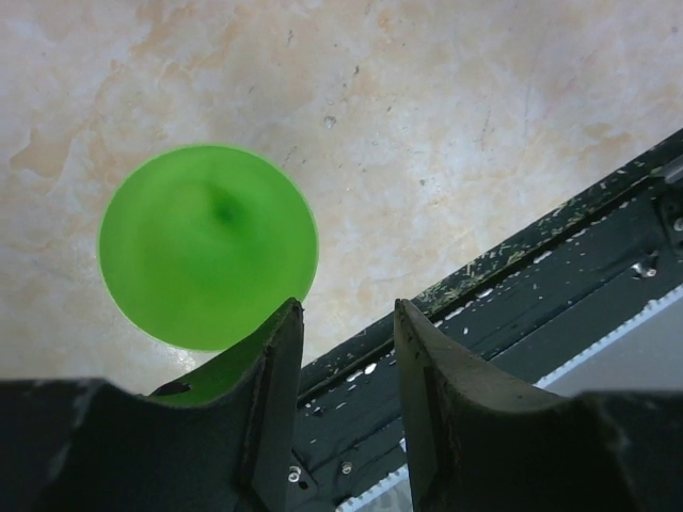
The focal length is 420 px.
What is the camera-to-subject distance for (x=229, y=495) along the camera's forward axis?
69 mm

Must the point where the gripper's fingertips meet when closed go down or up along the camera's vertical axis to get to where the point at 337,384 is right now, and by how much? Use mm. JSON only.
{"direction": "down", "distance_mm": 96}

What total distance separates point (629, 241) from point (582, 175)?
8.8 centimetres

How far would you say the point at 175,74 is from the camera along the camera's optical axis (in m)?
0.29

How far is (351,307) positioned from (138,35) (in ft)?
0.83

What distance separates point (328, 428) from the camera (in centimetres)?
37.9

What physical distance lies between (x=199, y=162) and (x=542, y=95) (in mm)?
308

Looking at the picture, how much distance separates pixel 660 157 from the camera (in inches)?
15.44

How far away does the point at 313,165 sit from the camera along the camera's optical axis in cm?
32.3

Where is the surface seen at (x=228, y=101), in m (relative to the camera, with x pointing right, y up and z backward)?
(-0.085, 0.112, -0.300)

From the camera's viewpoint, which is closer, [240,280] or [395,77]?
[240,280]

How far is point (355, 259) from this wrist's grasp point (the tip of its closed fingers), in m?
0.20

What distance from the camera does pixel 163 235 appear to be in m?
0.18

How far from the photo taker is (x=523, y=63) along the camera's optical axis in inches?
13.39

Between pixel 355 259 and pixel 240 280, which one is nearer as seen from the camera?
pixel 240 280

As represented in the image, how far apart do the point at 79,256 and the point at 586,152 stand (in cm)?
42.8

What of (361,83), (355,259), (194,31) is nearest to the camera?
(194,31)

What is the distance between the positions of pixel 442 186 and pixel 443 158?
0.075 feet

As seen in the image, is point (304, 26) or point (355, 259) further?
point (355, 259)

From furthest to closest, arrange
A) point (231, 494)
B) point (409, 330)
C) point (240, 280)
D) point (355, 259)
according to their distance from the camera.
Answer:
point (355, 259) > point (240, 280) > point (409, 330) > point (231, 494)

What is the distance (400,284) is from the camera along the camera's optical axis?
0.36 metres

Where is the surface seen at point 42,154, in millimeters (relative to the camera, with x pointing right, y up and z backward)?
(-209, 70, -282)

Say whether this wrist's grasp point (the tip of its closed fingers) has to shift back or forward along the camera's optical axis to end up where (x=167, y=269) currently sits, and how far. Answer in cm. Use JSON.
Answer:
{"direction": "forward", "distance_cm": 3.1}

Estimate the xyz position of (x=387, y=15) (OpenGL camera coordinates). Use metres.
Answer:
(0.031, 0.180, -0.309)

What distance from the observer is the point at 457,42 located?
0.32 metres

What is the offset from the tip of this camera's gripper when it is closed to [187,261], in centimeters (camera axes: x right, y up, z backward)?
(-7.3, 1.7, -3.9)

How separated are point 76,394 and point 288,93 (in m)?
0.30
